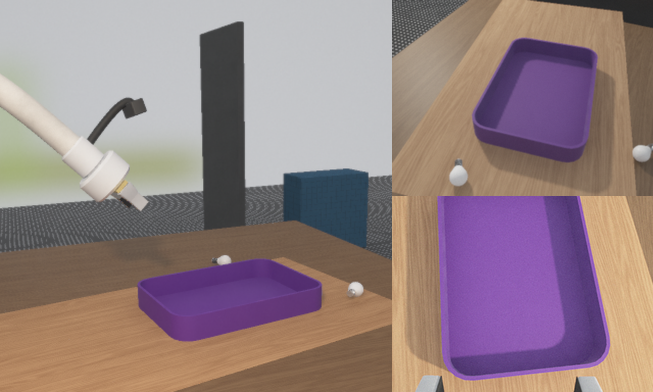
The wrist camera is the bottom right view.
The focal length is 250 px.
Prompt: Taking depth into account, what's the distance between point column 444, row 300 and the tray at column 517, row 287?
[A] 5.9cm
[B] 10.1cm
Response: B

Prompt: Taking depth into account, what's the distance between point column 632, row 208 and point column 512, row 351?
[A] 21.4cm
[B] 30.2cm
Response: B

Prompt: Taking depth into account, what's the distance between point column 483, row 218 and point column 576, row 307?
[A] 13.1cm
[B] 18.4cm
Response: B

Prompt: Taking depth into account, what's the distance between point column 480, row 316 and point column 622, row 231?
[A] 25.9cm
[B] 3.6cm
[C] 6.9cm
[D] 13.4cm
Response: A

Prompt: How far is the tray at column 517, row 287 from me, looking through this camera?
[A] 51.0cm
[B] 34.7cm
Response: B

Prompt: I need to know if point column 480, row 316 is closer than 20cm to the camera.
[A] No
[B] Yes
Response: A

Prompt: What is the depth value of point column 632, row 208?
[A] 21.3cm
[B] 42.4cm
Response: B

